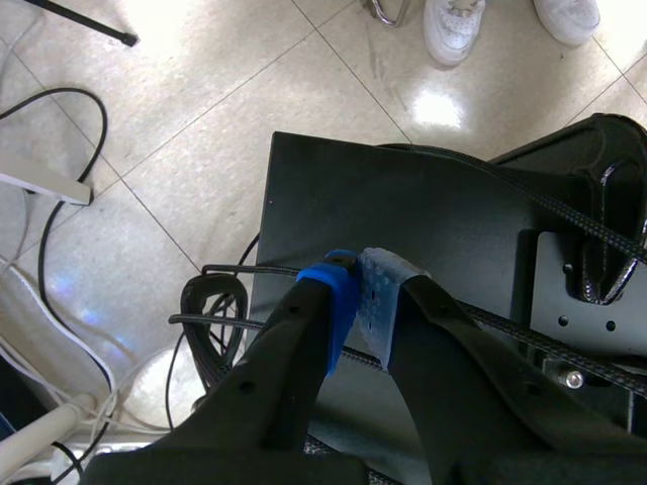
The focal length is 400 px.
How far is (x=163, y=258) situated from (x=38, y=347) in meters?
0.289

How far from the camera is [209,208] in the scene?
77.1cm

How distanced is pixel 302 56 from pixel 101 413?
2.571 ft

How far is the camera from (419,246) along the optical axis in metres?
0.291

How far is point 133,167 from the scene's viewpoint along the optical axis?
764 mm

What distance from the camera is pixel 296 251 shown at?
30.2cm

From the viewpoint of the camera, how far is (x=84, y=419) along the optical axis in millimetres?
723

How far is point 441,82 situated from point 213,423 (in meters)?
0.863

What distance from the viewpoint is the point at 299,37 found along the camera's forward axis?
0.783 metres

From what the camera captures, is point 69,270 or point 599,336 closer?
point 599,336

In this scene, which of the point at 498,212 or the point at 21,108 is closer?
the point at 498,212

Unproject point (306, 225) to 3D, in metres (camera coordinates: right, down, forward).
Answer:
(-0.015, -0.018, 0.301)

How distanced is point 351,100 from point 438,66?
0.192 m

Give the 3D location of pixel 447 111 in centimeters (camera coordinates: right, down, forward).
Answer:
(24.3, -27.9, 79.8)

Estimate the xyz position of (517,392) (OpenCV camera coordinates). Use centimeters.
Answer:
(3.0, 2.3, 6.2)

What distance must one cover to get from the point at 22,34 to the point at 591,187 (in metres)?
0.985

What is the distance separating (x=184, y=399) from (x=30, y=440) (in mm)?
239

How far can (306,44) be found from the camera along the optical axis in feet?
2.571

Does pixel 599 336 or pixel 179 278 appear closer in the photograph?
pixel 599 336

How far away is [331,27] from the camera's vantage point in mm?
786

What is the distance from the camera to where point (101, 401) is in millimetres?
751
